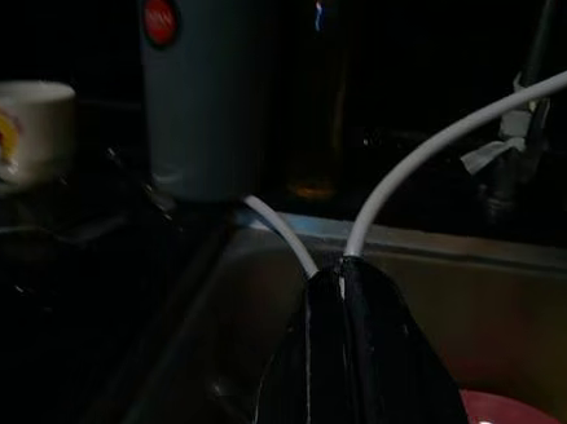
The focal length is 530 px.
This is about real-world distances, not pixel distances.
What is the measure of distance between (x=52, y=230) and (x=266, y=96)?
8.31 inches

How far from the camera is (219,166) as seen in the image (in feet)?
1.55

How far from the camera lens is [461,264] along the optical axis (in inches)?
18.74

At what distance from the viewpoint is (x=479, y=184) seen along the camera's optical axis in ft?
1.74

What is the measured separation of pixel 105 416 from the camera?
0.27 metres

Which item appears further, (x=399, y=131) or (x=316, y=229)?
(x=399, y=131)

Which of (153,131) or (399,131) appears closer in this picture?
(153,131)

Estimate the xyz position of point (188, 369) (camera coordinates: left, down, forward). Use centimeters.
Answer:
(6.6, 10.9, 37.0)

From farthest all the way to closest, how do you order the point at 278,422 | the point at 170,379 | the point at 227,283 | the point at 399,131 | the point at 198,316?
the point at 399,131
the point at 227,283
the point at 198,316
the point at 170,379
the point at 278,422

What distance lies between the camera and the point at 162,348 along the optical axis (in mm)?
339

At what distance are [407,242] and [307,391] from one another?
434 millimetres

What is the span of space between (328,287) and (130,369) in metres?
0.24

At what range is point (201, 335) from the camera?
1.299ft

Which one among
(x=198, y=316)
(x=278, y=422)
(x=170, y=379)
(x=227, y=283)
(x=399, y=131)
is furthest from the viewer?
(x=399, y=131)

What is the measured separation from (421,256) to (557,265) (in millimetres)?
122

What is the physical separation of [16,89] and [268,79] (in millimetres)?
250

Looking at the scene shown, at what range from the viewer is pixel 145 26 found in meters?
0.43

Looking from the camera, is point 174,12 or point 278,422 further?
point 174,12

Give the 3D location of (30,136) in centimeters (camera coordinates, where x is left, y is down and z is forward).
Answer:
(22.7, -6.8, 47.8)

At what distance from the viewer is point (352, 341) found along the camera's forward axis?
8.0 cm

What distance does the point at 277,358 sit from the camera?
3.25 inches

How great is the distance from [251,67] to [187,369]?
248 mm

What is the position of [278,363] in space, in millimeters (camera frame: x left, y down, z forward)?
(1, 23, 80)
